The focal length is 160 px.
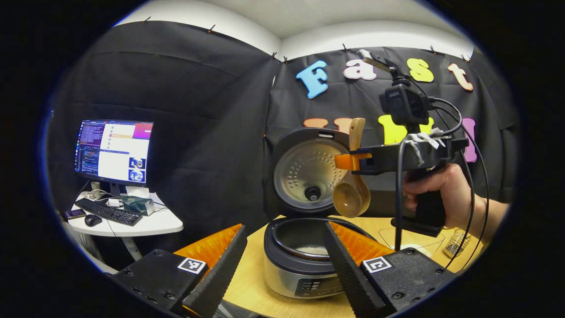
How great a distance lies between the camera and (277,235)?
266mm

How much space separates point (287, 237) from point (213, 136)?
2.515 ft

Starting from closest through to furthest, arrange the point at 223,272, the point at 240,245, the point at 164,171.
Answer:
the point at 223,272, the point at 240,245, the point at 164,171

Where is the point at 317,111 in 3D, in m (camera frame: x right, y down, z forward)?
(0.226, -0.350, 0.953)

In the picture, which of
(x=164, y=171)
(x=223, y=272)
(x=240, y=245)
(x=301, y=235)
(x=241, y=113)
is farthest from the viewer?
(x=241, y=113)

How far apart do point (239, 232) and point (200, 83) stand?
37.55 inches

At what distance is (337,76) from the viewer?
901 mm

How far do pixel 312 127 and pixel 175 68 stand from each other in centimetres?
88.3

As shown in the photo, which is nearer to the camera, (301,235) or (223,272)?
(223,272)

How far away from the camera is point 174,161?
0.723m

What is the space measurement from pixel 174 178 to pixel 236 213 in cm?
47.1

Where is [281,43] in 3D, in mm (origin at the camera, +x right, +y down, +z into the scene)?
(-31, -1899, 1724)

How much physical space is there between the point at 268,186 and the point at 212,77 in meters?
0.875

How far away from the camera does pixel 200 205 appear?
2.657 feet

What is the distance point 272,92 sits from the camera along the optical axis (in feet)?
3.727

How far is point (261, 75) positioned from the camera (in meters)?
1.069

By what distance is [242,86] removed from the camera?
3.135ft

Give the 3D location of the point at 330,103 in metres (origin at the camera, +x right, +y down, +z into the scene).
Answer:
(0.304, -0.399, 0.912)

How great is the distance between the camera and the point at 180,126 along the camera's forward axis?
0.716 m

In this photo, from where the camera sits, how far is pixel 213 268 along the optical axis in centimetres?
6.5

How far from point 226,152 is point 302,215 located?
0.700 m

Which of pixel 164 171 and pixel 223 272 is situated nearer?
pixel 223 272

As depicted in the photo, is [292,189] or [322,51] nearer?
[292,189]
